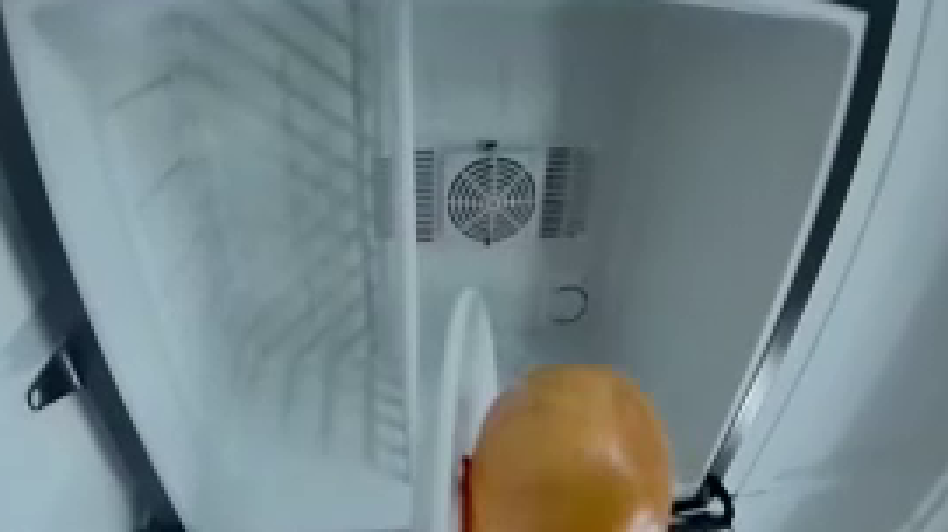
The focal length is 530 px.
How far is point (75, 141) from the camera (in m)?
0.227
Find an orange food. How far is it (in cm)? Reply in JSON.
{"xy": [571, 453], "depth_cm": 13.7}
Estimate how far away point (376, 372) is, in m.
0.525
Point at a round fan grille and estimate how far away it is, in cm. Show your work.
Location: (494, 194)
Edges: (449, 199), (536, 199)
Apparent size = 536 - 449 = 87 px
Physical size: about 7.9 cm
Depth = focal length * physical size / apparent size = 530 * 7.9 / 87 = 48.1 cm
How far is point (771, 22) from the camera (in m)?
0.268
